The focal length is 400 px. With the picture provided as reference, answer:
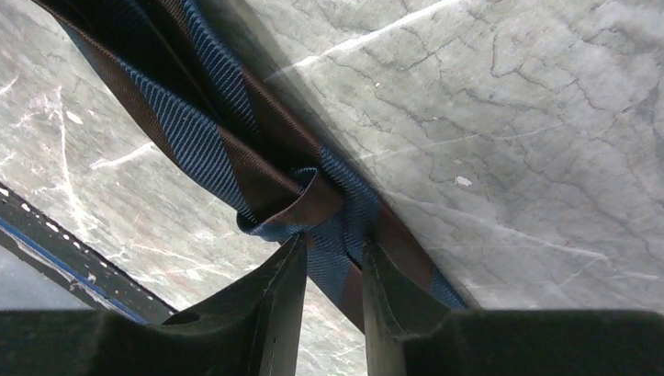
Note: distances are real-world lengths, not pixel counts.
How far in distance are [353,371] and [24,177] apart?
23.6 cm

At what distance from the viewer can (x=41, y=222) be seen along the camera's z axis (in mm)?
293

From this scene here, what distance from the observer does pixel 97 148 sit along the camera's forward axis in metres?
0.194

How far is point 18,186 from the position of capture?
26.7cm

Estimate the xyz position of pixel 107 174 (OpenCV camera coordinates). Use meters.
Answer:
(-0.114, -0.007, 0.206)

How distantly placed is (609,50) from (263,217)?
0.373ft

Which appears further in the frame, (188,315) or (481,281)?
(481,281)

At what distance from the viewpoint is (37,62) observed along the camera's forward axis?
0.169 meters

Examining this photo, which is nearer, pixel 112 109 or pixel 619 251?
pixel 619 251

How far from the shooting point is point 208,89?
0.426 feet

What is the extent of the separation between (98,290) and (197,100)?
0.281 meters

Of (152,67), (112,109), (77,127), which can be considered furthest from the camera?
(77,127)

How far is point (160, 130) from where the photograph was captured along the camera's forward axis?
0.135m

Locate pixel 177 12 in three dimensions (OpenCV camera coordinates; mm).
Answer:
(-45, -51, 118)

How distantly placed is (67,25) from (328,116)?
0.087 m

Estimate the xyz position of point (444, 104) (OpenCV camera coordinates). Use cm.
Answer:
(3.0, -2.2, 10.4)

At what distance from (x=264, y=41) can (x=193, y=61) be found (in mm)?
26

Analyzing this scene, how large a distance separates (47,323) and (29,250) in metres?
0.376

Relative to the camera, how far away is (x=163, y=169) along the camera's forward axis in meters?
0.180

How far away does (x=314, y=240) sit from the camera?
153 millimetres

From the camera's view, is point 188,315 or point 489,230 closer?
point 188,315

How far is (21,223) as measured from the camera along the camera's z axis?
30.9 centimetres

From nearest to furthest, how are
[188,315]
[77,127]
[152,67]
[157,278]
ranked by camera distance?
[188,315]
[152,67]
[77,127]
[157,278]
